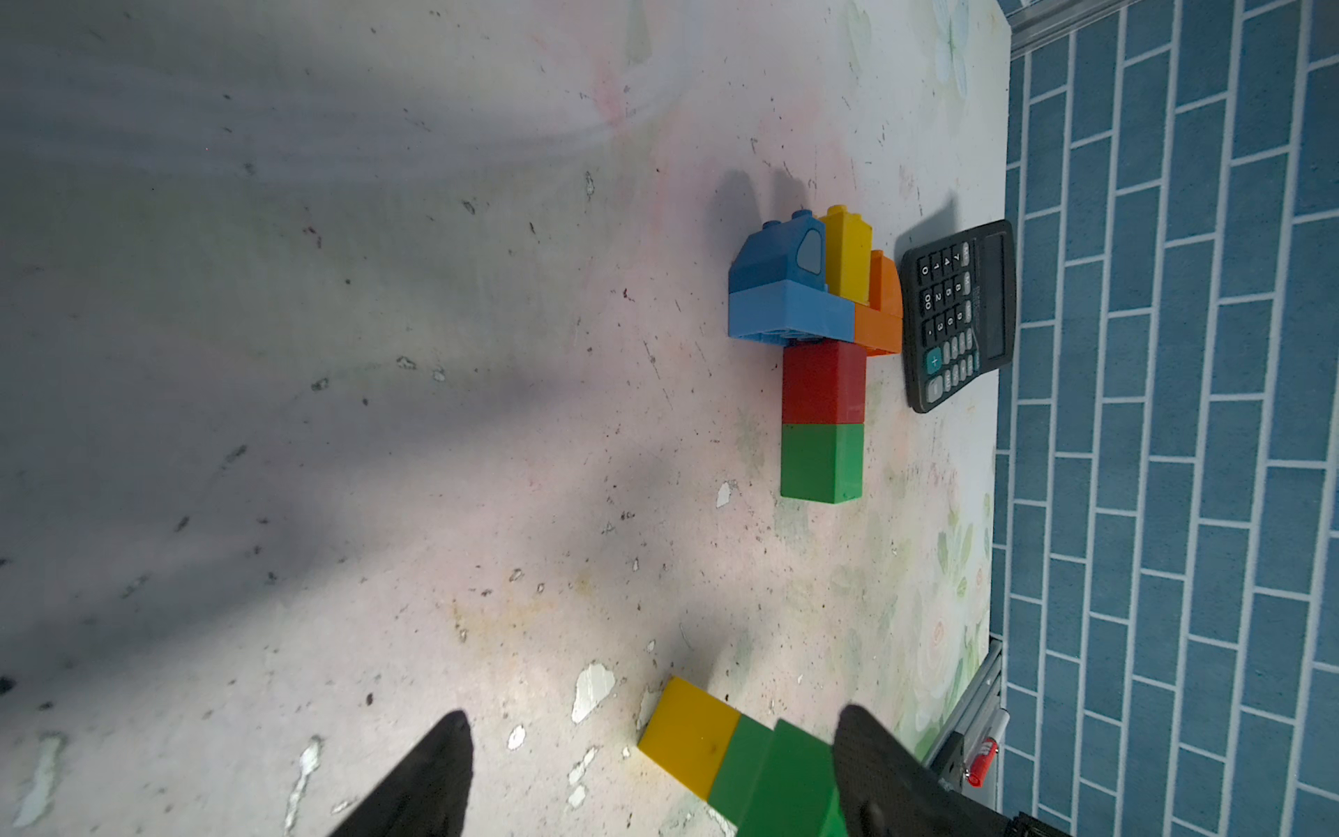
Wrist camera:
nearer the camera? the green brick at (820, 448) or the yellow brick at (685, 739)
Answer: yellow brick
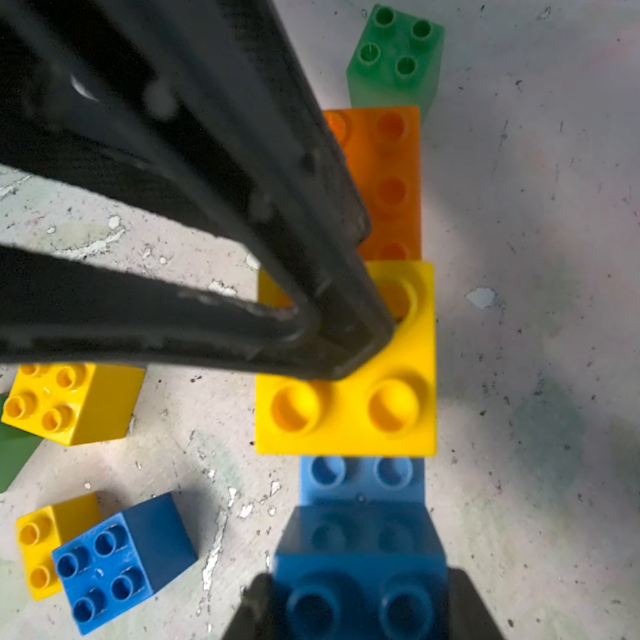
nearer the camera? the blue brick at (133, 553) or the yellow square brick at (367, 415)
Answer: yellow square brick
